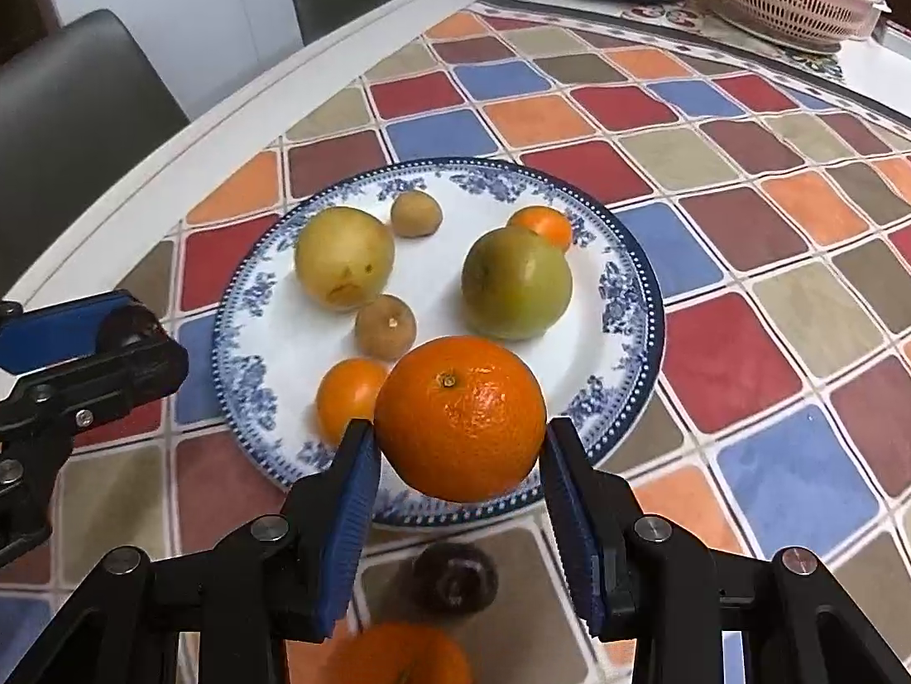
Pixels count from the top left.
> I need the width of the large orange. Use cm.
3.8 cm
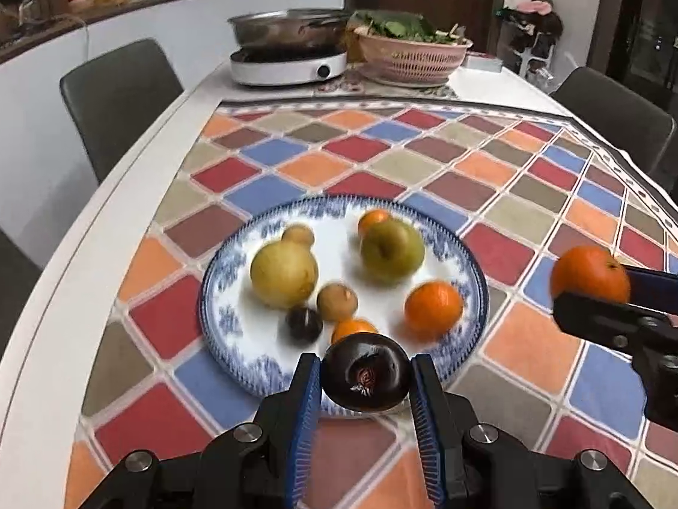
> I need the width of the yellow pear. Use cm.
4.8 cm
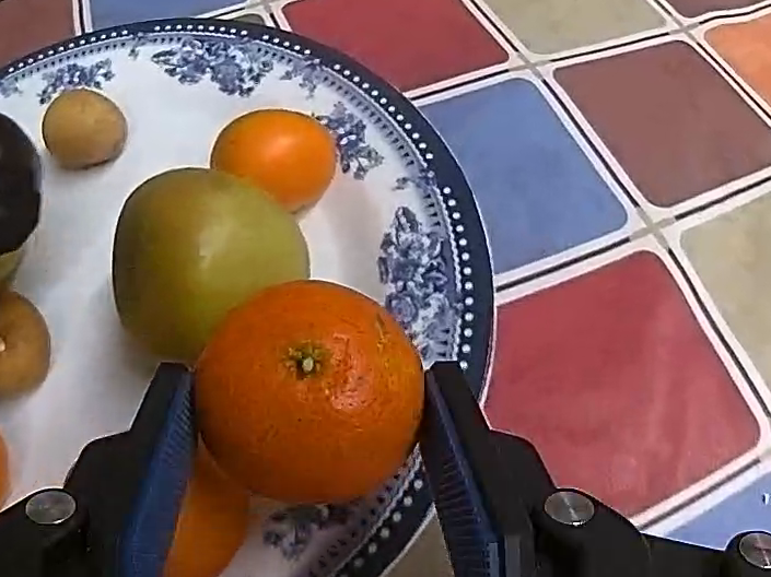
> I need the width of the round orange. Use cm.
3.9 cm
